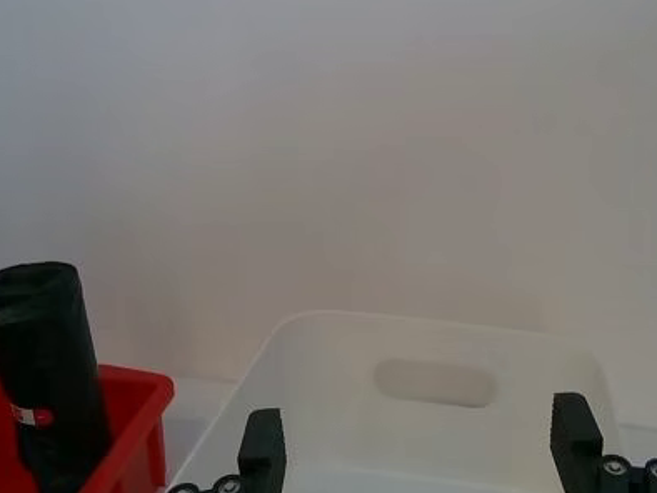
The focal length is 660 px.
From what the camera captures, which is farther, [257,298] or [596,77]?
[257,298]

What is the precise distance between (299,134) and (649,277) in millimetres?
261

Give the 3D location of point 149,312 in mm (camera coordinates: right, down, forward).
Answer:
(-140, 51, 539)

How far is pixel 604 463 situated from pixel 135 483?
13.09 inches

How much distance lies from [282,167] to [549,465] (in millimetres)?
263

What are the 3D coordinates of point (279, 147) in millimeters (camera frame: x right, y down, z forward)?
(-33, -69, 456)

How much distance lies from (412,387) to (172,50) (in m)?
0.27

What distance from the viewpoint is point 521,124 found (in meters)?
0.41

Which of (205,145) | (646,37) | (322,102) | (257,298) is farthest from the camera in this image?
(257,298)

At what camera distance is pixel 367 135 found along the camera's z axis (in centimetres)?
43.8

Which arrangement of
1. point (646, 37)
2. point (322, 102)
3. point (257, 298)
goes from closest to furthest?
point (646, 37)
point (322, 102)
point (257, 298)

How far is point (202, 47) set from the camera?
0.44 m

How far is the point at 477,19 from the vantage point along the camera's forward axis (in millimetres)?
392

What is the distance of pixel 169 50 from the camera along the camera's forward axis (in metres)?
0.45

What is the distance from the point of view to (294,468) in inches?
17.19

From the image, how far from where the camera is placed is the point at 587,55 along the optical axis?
38.5 cm

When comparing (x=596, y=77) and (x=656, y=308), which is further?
(x=656, y=308)

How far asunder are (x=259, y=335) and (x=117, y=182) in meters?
0.16

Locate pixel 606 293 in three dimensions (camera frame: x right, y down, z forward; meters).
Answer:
(0.195, 0.034, 0.445)

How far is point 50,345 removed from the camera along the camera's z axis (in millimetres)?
351

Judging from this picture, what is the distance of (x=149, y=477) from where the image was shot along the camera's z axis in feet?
1.40

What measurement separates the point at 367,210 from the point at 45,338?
0.21 meters

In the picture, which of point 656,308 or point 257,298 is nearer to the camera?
point 656,308
